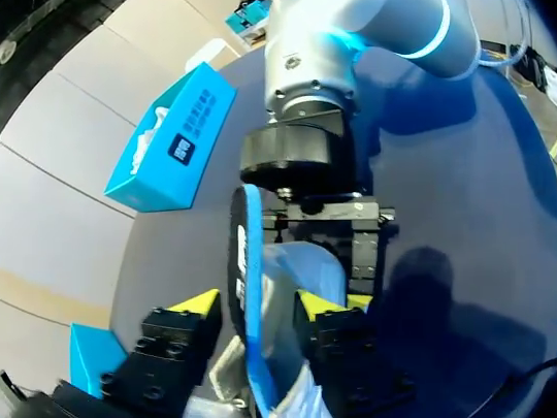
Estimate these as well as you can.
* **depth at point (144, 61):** 153.4 cm
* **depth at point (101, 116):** 127.6 cm
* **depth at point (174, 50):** 168.0 cm
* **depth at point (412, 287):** 17.7 cm
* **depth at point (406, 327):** 16.3 cm
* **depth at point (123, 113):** 146.1 cm
